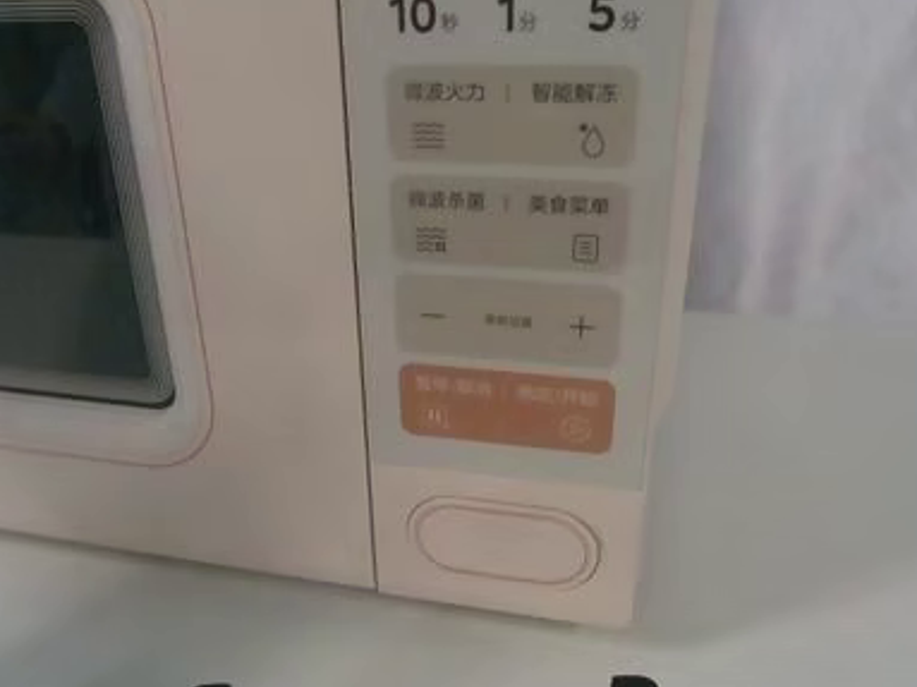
Q1. Give me the depth of the button. Give it in millimeters.
A1. 279

Q2. Sanity check: how long is the button really (millimeters)?
A2. 57

Q3. how big is the orange key lengthwise
Give it in millimeters.
A3. 58

Q4. I need the actual distance from the button at (503, 542) to the orange key at (508, 405), not the on-screen one. Give it in millimeters.
A4. 47

